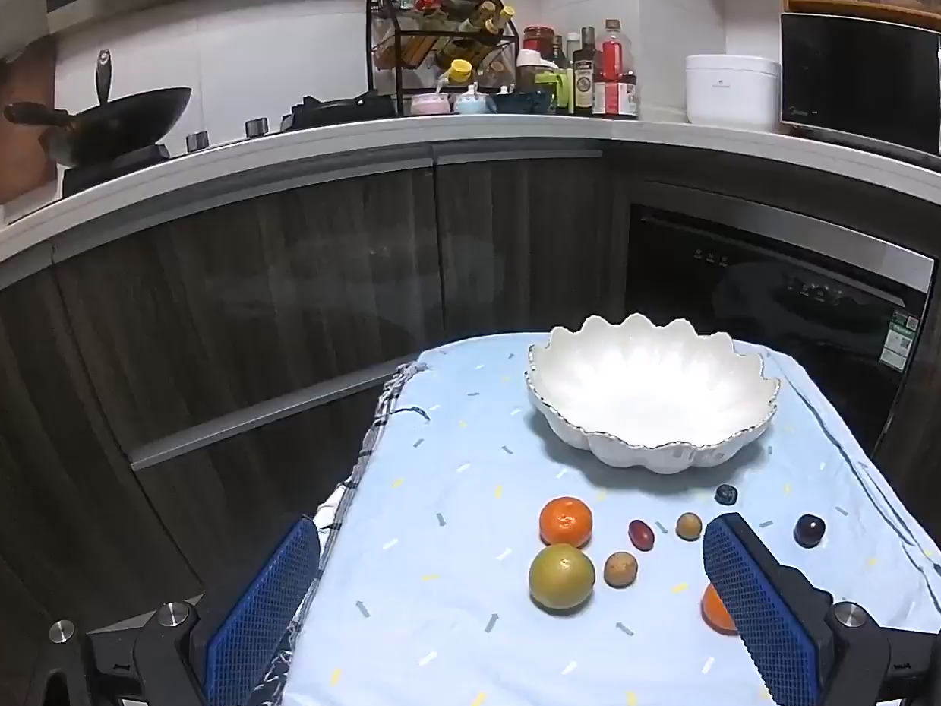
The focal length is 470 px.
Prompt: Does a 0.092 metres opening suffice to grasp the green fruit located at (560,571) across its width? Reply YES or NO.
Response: YES.

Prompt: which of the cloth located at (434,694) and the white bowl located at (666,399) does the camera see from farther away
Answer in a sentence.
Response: Between the cloth located at (434,694) and the white bowl located at (666,399), the one lying at greater depth is the white bowl.

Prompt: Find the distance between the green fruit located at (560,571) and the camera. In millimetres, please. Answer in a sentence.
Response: Measured from the camera, the green fruit located at (560,571) is 300 millimetres away.

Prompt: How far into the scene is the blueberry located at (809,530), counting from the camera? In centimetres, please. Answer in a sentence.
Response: The blueberry located at (809,530) lies at roughly 33 centimetres from the camera.

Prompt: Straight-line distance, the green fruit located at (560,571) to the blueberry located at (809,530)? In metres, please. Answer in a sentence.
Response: Taking depth into account, the green fruit located at (560,571) and the blueberry located at (809,530) are 0.23 metres apart.

